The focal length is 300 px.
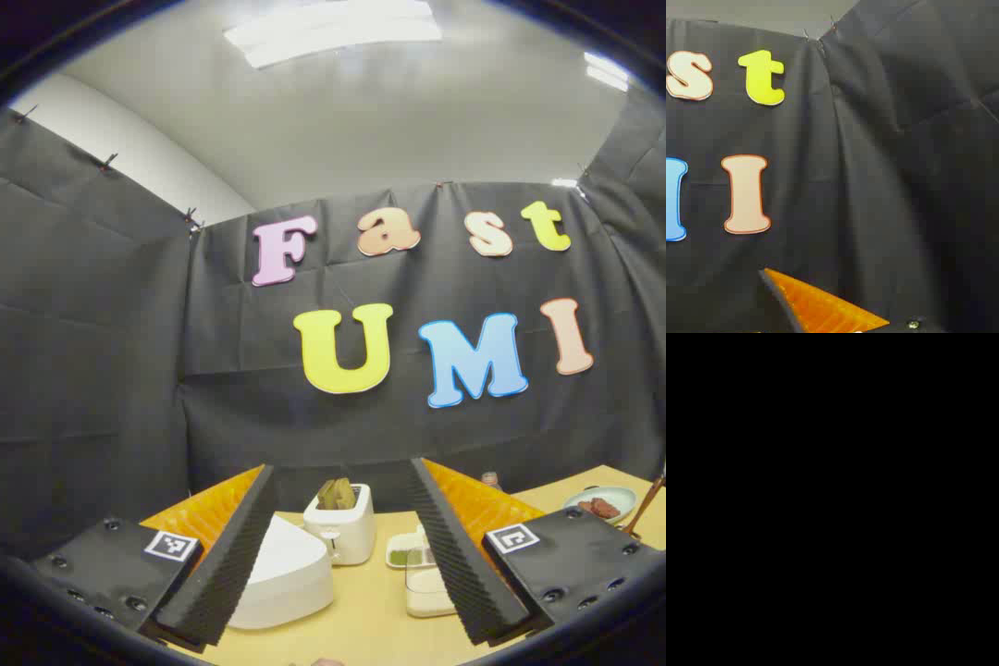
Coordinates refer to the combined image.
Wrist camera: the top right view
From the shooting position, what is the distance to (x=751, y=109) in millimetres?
1079

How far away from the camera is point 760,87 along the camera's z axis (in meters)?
1.13

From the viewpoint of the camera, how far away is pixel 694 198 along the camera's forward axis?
2.785ft

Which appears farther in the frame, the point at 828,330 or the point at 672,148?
the point at 672,148

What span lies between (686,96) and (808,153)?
517 mm

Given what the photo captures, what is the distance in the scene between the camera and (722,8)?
2219 mm

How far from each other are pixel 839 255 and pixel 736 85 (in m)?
0.82

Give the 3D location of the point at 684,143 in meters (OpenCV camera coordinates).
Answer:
(-0.481, -0.088, 0.878)

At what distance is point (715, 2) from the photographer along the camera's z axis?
212.5 cm

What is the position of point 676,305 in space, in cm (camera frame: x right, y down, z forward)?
(-41.4, 49.9, 72.4)

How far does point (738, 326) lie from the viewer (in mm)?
819

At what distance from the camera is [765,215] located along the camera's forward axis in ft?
3.21

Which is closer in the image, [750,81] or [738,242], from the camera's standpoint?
[738,242]

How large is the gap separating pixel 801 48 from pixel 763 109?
0.51 metres

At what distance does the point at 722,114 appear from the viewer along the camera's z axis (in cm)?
99.6

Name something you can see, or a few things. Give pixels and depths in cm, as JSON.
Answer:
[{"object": "black cloth wall", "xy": [914, 183], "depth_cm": 91.3}]

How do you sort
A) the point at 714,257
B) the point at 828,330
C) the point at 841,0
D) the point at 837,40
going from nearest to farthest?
the point at 828,330 < the point at 714,257 < the point at 837,40 < the point at 841,0

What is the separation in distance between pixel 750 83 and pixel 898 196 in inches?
29.16
